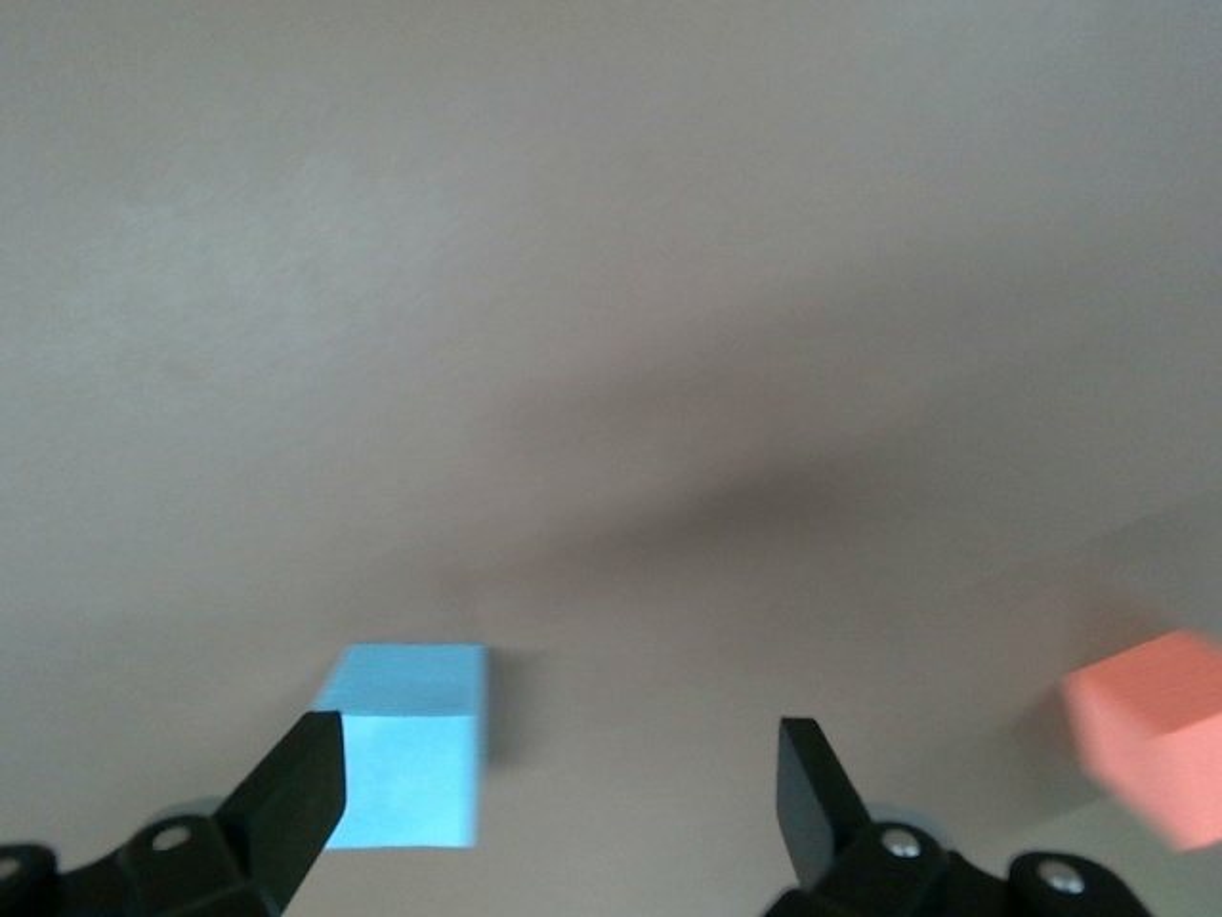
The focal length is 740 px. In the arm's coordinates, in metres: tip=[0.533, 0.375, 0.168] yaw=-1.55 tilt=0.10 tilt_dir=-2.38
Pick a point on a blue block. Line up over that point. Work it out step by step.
Blue block: pixel (409, 698)
Spot straight below the gripper: (562, 522)
Offset right in the picture: about -0.062 m
Offset up in the picture: about -0.056 m
Picture right, in the arm's axes = (cos(yaw), sin(yaw)) = (cos(-1.55), sin(-1.55)) = (0.021, -1.000)
Picture up, in the arm's axes = (-sin(yaw), cos(yaw)) = (1.000, 0.021)
Move = offset right * picture right + offset up * picture up = -0.062 * (0.021, -1.000) + (-0.056) * (1.000, 0.021) = (-0.057, 0.061) m
Target = tip + move = (0.533, 0.375) + (-0.057, 0.061) = (0.476, 0.436) m
Distance to move = sqrt((-0.057)^2 + 0.061^2) = 0.083 m
Already lined up (within 0.02 m)? 0.083 >= 0.02, so no
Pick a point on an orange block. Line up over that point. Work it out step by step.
Orange block: pixel (1142, 705)
Spot straight below the gripper: (562, 522)
Offset right in the picture: about 0.263 m
Offset up in the picture: about -0.088 m
Picture right, in the arm's axes = (cos(yaw), sin(yaw)) = (cos(-1.55), sin(-1.55)) = (0.021, -1.000)
Picture up, in the arm's axes = (-sin(yaw), cos(yaw)) = (1.000, 0.021)
Move = offset right * picture right + offset up * picture up = 0.263 * (0.021, -1.000) + (-0.088) * (1.000, 0.021) = (-0.082, -0.265) m
Target = tip + move = (0.533, 0.375) + (-0.082, -0.265) = (0.451, 0.110) m
Distance to move = sqrt((-0.082)^2 + (-0.265)^2) = 0.277 m
Already lined up (within 0.02 m)? 0.277 >= 0.02, so no
